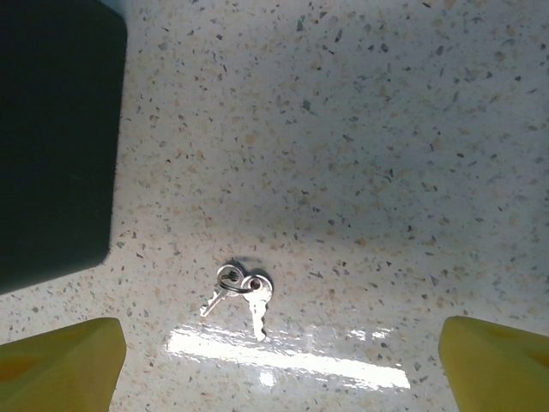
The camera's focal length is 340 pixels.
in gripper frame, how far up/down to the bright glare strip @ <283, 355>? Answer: Down: 0.05 m.
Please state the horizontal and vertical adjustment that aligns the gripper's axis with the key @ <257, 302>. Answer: Left: 0.01 m / down: 0.03 m.
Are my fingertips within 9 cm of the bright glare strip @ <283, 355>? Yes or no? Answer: Yes
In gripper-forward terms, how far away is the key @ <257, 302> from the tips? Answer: 0.04 m.
